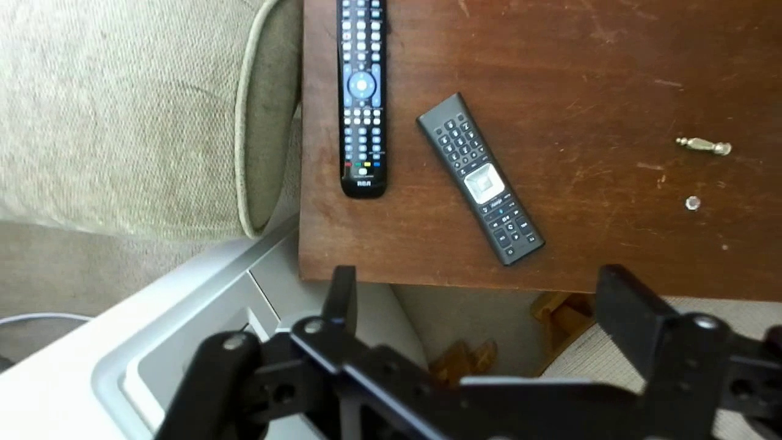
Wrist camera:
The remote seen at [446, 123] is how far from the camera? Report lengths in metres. About 0.45 m
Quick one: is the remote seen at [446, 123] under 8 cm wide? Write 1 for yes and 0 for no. 1
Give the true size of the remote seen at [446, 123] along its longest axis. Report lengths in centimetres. About 18 cm
